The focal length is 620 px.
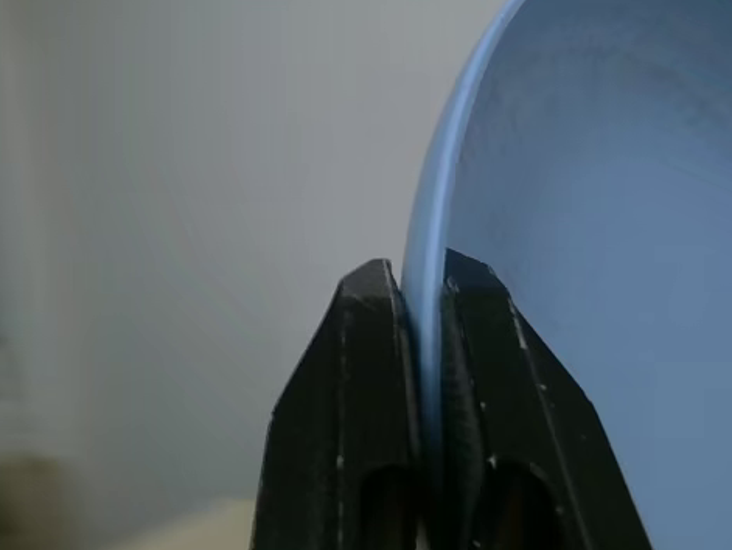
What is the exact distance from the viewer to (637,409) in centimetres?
13.6

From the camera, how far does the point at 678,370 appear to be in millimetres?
148

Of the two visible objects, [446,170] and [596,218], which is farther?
[596,218]

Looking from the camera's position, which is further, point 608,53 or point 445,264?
point 608,53

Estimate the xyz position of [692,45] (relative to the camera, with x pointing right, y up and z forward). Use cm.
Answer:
(8.3, 5.9, 15.5)

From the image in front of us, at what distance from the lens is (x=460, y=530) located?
65 mm

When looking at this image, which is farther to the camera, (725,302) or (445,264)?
(725,302)

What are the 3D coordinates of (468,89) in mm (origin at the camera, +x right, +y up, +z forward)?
(15, 27, 88)

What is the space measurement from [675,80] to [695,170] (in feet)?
0.082

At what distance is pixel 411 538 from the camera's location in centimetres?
6.4

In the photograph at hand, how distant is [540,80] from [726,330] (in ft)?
0.286

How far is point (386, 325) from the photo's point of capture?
2.81 inches

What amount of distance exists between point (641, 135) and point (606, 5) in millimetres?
35

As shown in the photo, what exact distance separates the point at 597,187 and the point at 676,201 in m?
0.033

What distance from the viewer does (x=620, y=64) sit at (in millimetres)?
144

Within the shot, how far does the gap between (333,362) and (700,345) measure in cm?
12.3

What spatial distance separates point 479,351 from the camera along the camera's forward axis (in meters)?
0.068

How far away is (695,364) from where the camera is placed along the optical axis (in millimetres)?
153

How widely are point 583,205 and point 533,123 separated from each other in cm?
2.3

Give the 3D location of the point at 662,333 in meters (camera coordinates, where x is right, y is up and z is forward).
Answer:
(0.069, -0.013, 0.146)

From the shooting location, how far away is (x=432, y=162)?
0.083m
